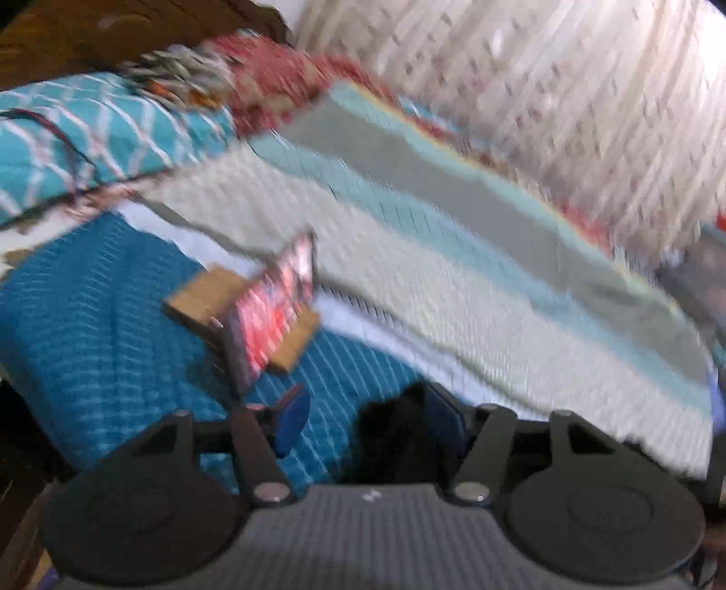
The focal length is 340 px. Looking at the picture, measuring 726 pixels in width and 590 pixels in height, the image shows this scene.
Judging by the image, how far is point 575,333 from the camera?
548 mm

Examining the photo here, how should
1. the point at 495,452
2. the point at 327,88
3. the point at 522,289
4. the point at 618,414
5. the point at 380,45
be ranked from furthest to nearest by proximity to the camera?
the point at 380,45 > the point at 327,88 > the point at 522,289 > the point at 618,414 > the point at 495,452

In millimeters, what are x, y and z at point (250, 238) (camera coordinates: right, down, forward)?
(-136, -83, 357)

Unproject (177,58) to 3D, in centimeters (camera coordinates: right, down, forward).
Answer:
(-39.3, -51.4, 45.5)

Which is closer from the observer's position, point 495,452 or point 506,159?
point 495,452

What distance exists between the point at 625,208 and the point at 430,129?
0.922 m

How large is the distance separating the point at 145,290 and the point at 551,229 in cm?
81.7

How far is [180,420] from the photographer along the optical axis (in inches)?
3.35

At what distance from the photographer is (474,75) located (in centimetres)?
100.5

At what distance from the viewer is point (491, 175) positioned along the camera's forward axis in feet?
2.527

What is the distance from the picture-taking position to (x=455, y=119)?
3.690 ft

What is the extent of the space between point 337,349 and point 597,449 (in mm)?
231

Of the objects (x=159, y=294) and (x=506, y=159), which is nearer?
(x=159, y=294)

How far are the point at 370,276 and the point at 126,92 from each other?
52.1 centimetres

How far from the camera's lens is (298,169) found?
555 mm

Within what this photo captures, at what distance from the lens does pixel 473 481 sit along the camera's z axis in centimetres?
6.2

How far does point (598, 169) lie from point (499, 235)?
90.2 centimetres

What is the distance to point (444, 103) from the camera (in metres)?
1.097

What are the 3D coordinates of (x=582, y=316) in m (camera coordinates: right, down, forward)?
(0.431, 0.008, 0.593)

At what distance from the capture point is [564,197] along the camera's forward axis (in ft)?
3.895

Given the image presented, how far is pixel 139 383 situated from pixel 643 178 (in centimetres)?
165.3

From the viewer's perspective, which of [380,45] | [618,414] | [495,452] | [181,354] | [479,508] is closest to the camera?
[479,508]
